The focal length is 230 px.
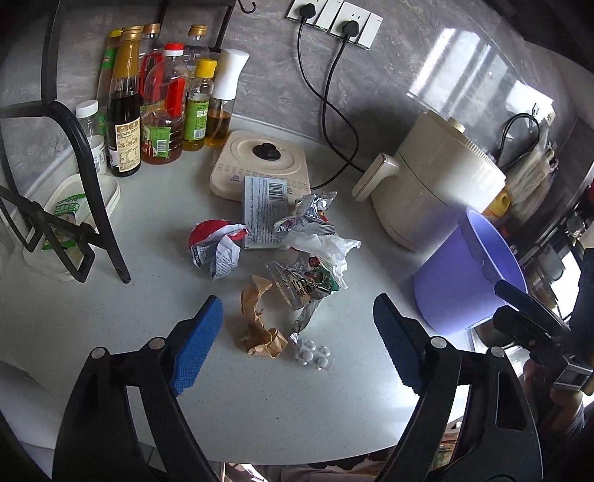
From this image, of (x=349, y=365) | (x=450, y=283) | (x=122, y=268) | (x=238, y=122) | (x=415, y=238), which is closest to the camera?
(x=122, y=268)

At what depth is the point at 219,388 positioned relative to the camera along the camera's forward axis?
182mm

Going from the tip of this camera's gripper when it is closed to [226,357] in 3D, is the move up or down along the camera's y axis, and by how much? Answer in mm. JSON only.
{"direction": "down", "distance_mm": 90}

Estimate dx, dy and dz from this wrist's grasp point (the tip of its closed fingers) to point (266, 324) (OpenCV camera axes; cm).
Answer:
(-3.4, 6.4, 11.7)

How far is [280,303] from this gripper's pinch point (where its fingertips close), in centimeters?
15.0

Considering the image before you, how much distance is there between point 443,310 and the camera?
0.965ft

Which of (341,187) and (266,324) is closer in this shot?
(266,324)

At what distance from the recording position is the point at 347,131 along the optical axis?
0.491 m

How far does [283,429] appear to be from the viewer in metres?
0.172

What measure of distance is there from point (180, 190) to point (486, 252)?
455mm

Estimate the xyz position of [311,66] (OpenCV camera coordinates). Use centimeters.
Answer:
(3.1, -35.6, 37.5)

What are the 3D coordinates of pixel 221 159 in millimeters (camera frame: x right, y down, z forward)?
(-131, -137, 369)

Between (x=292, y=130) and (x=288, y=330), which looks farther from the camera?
(x=292, y=130)

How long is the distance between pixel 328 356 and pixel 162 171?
15.29 inches

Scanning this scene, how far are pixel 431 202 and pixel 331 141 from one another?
11.04 inches

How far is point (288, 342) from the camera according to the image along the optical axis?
242 millimetres

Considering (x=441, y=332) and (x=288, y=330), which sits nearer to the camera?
(x=288, y=330)

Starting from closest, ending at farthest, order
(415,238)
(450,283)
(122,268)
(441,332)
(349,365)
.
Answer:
(122,268), (349,365), (450,283), (441,332), (415,238)

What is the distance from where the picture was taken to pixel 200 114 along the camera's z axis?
0.350 m

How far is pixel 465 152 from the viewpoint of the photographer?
276 mm

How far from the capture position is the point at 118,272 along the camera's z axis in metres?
0.191

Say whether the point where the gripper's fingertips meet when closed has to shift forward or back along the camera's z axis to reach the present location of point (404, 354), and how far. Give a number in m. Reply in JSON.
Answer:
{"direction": "back", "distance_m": 0.057}

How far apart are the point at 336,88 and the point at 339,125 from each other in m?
0.091

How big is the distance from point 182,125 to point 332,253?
335 millimetres

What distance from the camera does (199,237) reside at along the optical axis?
0.231 metres

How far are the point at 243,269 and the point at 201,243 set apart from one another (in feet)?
0.232

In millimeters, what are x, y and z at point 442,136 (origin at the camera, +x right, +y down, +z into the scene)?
(250, -173, 305)
